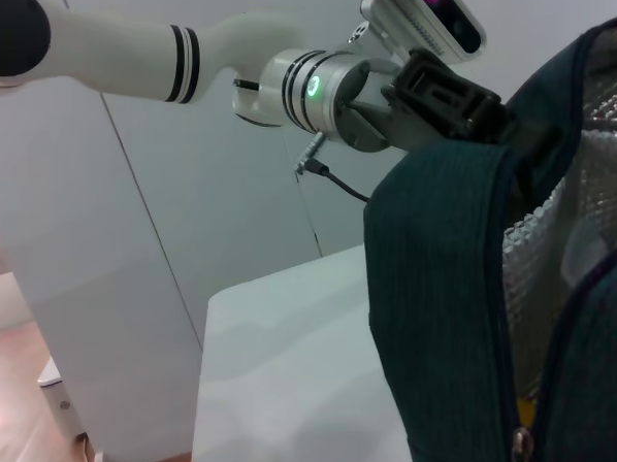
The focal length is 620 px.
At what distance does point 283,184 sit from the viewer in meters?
1.515

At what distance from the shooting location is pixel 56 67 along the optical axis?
449mm

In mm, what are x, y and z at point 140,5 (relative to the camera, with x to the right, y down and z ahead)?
(-369, -497, 1394)

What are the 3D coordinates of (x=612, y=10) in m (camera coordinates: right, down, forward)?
(0.368, -0.267, 0.756)

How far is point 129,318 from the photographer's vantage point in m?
1.600

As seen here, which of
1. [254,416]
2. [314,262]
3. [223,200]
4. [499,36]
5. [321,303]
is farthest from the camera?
[223,200]

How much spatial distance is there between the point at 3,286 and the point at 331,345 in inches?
128.02

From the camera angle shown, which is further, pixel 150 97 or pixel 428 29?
pixel 150 97

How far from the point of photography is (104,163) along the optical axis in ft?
4.899

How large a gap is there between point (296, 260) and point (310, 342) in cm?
97.7

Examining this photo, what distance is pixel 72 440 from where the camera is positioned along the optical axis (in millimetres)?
2070

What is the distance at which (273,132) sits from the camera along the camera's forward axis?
1.481m

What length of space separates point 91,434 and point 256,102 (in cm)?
144.3

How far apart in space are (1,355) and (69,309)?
166.0 cm

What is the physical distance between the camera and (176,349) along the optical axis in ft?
5.341

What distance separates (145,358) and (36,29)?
131.5 cm

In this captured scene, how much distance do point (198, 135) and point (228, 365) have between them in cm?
97.0

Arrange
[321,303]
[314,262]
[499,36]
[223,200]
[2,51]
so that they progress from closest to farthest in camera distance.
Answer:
[2,51] < [321,303] < [314,262] < [499,36] < [223,200]

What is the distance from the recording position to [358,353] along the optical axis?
0.548 meters

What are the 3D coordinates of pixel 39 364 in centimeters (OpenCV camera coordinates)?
(-116.1, 57.8, 275.2)

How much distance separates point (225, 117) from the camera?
4.821 feet

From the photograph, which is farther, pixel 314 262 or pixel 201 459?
pixel 314 262
